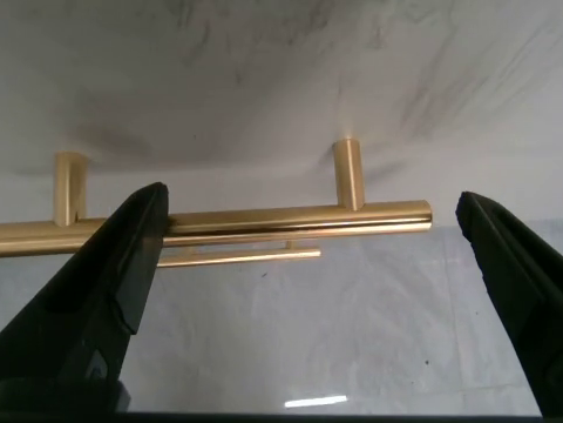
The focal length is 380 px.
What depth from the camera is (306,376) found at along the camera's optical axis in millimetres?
508

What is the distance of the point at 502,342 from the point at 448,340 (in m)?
0.080

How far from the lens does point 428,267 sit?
54.5 centimetres

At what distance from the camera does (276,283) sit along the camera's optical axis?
1.737ft

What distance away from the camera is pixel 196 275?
1.729ft

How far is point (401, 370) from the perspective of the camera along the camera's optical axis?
51.5cm

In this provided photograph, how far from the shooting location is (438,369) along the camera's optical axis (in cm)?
51.7

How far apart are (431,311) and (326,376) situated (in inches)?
6.75

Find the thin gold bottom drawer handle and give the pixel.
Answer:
(243, 255)

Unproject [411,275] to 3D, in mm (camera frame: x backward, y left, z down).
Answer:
(-541, -185, 91)

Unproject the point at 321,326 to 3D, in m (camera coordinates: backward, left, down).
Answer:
(-0.521, -0.056, 0.157)

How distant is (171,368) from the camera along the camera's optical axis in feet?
1.652

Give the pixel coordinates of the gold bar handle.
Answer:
(202, 223)

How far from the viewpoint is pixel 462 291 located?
21.32 inches

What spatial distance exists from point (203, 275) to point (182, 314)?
0.190 feet

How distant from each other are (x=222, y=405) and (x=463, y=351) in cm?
33.6
